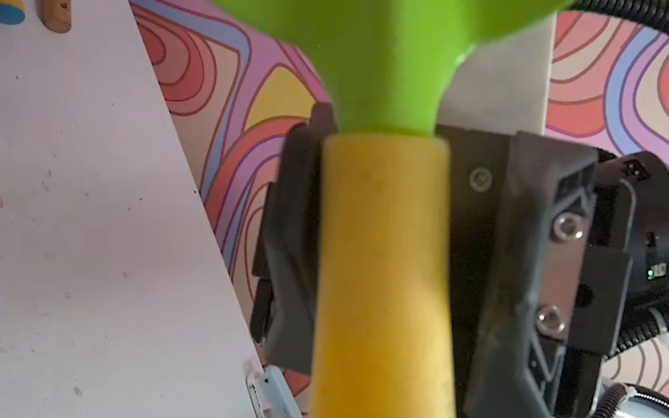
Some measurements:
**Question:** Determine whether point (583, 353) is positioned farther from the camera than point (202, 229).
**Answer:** no

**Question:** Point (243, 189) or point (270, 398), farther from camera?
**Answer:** point (243, 189)

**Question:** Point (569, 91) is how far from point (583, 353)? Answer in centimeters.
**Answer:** 56.9 centimeters

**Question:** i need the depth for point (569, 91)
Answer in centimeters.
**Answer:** 65.1 centimeters

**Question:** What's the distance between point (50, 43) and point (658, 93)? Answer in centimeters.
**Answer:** 64.0 centimeters

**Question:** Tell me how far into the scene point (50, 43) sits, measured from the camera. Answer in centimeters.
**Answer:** 51.2 centimeters

